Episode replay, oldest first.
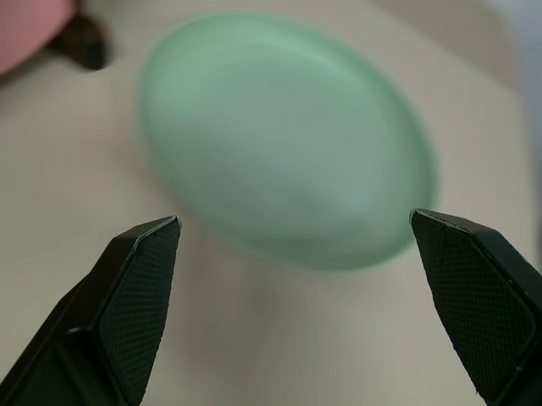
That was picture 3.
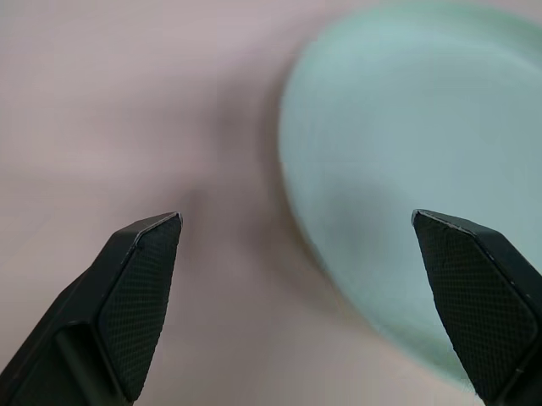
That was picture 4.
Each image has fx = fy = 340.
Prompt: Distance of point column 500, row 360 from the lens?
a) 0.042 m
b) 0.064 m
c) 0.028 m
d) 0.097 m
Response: b

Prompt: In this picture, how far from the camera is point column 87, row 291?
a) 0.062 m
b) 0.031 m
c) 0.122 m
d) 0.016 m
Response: a

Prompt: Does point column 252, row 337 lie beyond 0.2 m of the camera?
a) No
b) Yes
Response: a

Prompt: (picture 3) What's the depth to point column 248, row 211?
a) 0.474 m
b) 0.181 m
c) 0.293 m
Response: b

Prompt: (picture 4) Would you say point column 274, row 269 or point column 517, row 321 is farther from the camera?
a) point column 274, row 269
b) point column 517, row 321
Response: a

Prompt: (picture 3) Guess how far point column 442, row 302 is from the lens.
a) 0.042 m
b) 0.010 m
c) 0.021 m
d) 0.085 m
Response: d

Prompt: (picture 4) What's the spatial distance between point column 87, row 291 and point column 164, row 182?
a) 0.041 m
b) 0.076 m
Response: b

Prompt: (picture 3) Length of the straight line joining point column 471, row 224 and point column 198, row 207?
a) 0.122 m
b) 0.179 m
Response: a

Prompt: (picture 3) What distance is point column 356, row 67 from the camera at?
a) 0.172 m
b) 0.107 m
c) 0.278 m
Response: c

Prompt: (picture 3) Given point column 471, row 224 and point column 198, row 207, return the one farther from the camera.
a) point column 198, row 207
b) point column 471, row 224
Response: a

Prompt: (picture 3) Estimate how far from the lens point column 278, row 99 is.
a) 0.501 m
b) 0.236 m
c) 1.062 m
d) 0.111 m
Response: b

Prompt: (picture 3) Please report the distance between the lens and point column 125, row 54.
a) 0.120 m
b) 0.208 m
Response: b

